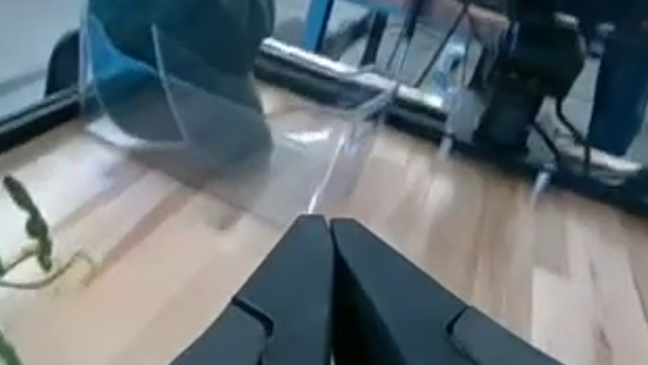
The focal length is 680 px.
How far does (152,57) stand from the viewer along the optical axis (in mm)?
558

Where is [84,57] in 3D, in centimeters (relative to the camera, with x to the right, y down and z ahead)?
(-22.0, -11.4, 60.3)

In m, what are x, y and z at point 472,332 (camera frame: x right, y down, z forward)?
(0.015, 0.015, 0.071)

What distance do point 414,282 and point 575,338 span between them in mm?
483

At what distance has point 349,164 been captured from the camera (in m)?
0.648

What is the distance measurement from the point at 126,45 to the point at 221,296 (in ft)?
0.785

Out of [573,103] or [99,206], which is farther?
[573,103]

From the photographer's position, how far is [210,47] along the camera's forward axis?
550mm

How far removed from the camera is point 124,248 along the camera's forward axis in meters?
0.479

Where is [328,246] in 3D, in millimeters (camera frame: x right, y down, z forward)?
(0, 9, 93)

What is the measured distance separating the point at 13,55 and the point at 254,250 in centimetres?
290.0

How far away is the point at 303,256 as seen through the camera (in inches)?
3.51

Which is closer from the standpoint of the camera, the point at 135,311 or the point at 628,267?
the point at 135,311

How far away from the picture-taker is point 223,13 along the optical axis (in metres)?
0.546

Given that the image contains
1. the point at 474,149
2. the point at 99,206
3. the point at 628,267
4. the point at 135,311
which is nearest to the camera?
the point at 135,311

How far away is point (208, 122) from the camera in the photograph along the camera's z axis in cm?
56.8

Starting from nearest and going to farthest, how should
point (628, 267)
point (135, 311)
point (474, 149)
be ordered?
point (135, 311), point (628, 267), point (474, 149)

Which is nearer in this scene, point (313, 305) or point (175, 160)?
point (313, 305)

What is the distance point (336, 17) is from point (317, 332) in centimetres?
200.0

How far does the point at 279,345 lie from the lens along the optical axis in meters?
0.066

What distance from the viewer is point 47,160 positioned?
0.558 m

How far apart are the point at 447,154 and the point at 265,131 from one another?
294mm

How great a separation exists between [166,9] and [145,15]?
20 mm
